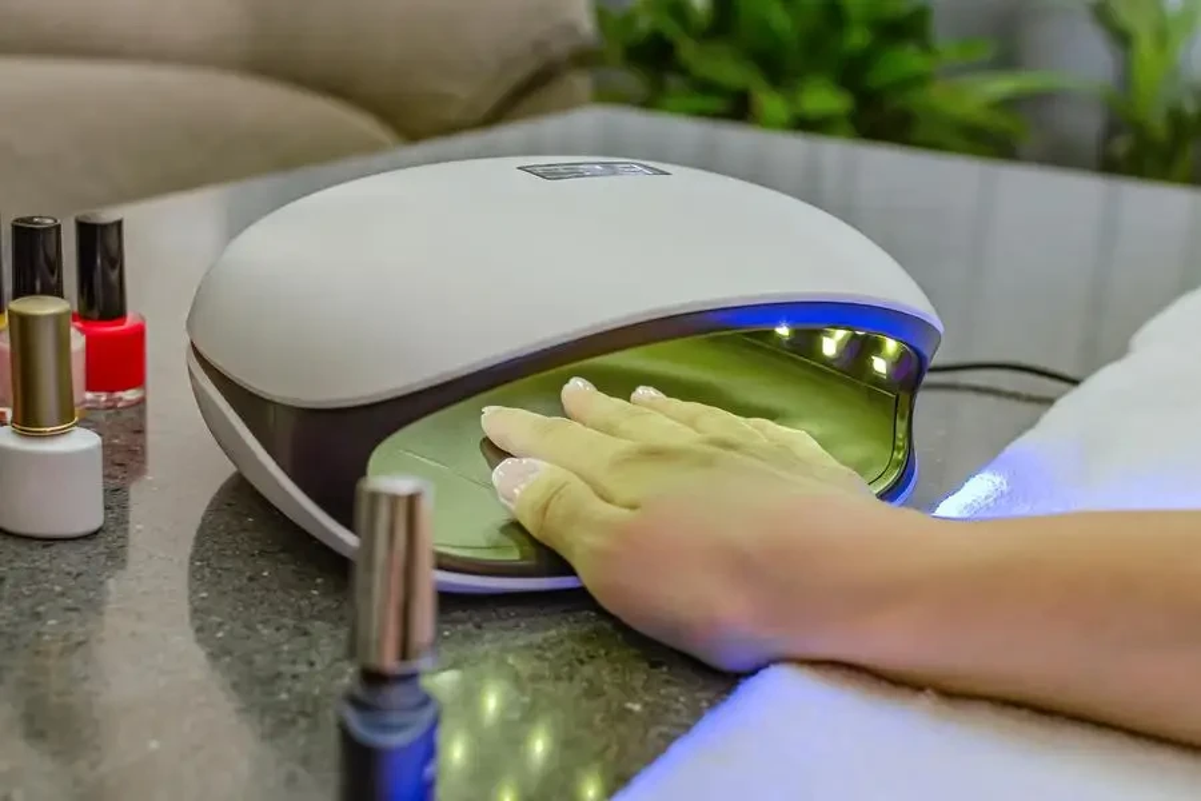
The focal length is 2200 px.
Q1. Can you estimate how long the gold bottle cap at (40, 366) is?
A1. At full length, the gold bottle cap at (40, 366) measures close to 0.039 metres.

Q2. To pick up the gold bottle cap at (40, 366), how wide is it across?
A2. To grasp the gold bottle cap at (40, 366), the gripper must open about 0.016 metres.

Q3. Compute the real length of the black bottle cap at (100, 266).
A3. The physical length of the black bottle cap at (100, 266) comes to roughly 0.034 metres.

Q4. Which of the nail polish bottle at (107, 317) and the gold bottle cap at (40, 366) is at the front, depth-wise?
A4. In the depth comparison of the nail polish bottle at (107, 317) and the gold bottle cap at (40, 366), the closer one is the gold bottle cap.

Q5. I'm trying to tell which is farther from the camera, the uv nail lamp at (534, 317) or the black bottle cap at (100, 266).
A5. Between the uv nail lamp at (534, 317) and the black bottle cap at (100, 266), the object deeper in the scene is the black bottle cap.

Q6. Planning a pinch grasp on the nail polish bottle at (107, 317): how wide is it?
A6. Edge to edge, the nail polish bottle at (107, 317) spans 0.022 metres.

